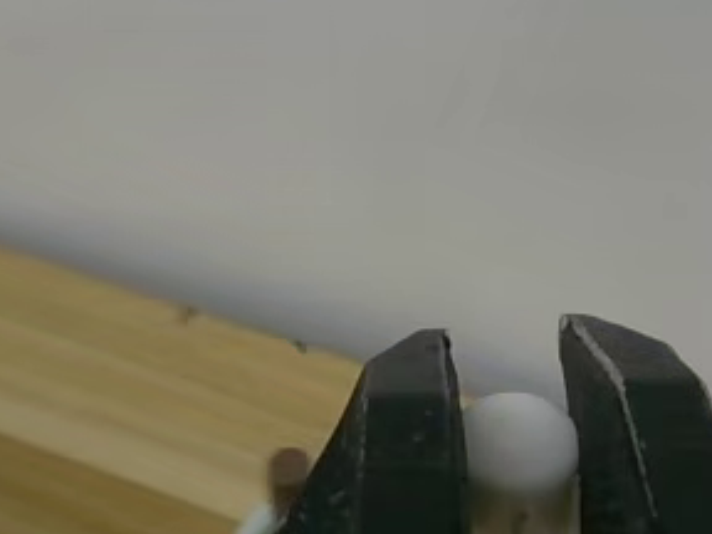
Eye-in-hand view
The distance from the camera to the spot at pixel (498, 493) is 8.5 centimeters.
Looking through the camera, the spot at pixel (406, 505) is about 6.7 centimeters away.
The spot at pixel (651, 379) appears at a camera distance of 7.8 centimeters.
